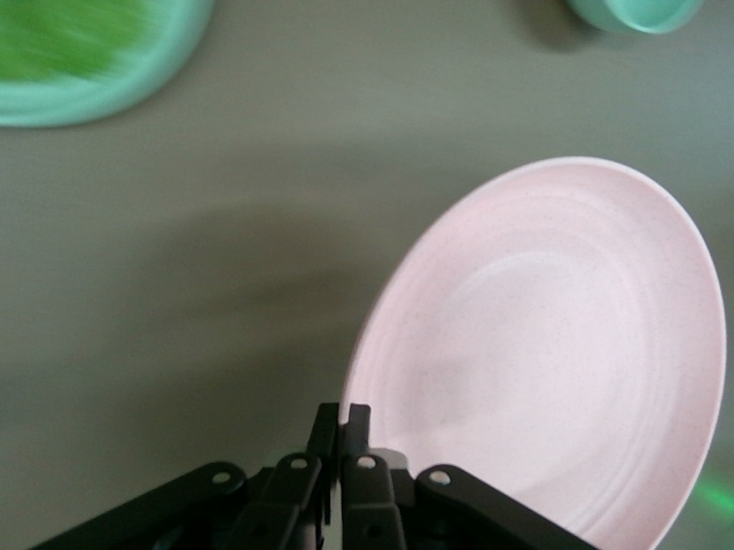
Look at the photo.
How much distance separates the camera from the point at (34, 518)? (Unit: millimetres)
Around 270mm
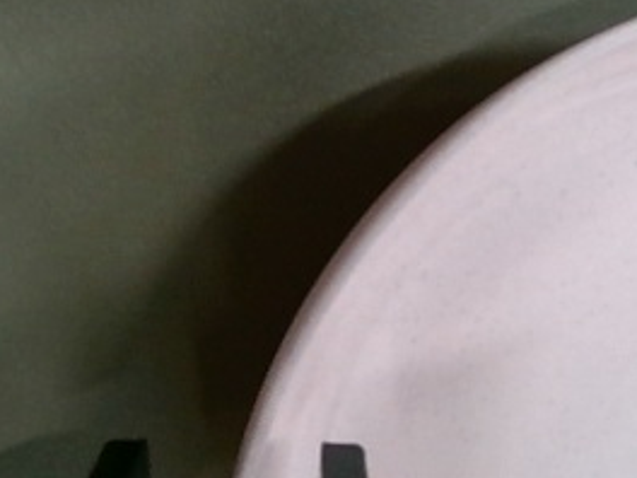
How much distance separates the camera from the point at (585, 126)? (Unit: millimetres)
Around 182mm
